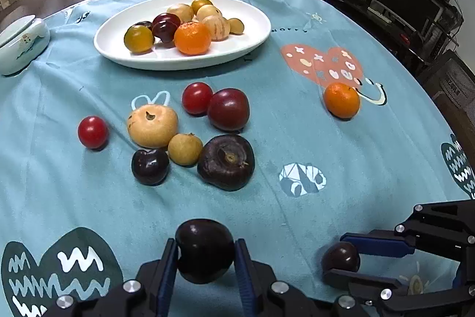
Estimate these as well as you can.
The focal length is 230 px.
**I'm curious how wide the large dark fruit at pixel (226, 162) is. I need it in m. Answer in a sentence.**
In reality, the large dark fruit at pixel (226, 162) is 0.044 metres wide.

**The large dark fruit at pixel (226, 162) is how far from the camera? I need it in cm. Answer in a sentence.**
The camera is separated from the large dark fruit at pixel (226, 162) by 17.1 centimetres.

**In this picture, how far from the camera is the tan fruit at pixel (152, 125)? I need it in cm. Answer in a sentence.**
The z-distance from the camera to the tan fruit at pixel (152, 125) is 18.0 centimetres.

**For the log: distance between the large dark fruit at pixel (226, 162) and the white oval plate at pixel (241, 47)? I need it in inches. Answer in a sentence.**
In the real scene, the large dark fruit at pixel (226, 162) and the white oval plate at pixel (241, 47) are separated by 5.6 inches, point to point.

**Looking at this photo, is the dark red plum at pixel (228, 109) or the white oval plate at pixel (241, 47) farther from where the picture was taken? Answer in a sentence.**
In this photo, of the dark red plum at pixel (228, 109) and the white oval plate at pixel (241, 47), the more distant one is the white oval plate.

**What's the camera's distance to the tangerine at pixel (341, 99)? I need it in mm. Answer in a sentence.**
The distance from the camera to the tangerine at pixel (341, 99) is 198 millimetres.

